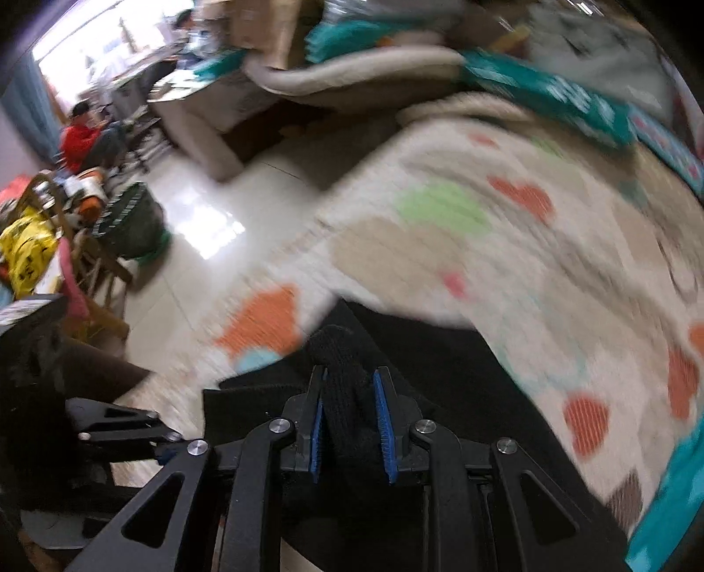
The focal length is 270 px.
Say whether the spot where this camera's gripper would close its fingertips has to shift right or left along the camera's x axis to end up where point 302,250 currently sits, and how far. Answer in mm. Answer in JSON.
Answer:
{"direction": "left", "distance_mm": 46}

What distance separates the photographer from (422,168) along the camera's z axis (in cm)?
28.8

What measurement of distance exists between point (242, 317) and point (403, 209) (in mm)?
190

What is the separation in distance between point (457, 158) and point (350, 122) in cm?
104.2

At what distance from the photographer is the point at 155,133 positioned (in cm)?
143.1

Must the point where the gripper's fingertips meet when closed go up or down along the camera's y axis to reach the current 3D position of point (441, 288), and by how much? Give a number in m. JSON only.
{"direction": "up", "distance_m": 0.048}

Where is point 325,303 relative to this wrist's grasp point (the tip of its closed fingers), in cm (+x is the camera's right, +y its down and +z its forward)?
(-2.0, -3.6, 9.6)

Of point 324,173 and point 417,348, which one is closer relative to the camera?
point 417,348

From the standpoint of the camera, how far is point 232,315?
24.5cm

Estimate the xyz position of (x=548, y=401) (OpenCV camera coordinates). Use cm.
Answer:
(15.8, 7.7, 15.9)

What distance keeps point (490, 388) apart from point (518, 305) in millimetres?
84

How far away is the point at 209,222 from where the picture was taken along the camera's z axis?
0.880 meters

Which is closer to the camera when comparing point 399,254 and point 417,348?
point 417,348

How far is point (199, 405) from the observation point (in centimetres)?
20.1

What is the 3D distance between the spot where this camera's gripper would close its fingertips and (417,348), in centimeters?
7.8

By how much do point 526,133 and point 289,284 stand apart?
45.3 cm

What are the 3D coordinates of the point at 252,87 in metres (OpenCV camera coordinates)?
(-0.388, -0.879, 0.791)

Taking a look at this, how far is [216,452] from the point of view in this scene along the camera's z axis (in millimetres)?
64

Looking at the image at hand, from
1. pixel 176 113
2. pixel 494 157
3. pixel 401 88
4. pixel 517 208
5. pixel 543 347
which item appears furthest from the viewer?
pixel 176 113

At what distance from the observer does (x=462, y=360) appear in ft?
0.586

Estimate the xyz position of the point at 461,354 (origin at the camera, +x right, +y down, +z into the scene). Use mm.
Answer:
(82, 37, 181)

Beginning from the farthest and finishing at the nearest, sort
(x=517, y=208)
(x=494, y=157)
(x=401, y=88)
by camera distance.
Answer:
(x=401, y=88) > (x=494, y=157) > (x=517, y=208)

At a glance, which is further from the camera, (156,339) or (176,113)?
(176,113)

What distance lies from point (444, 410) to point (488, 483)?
0.370 feet

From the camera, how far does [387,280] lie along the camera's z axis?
0.225 metres

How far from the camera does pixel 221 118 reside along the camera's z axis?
0.807 metres

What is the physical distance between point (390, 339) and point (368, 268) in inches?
2.70
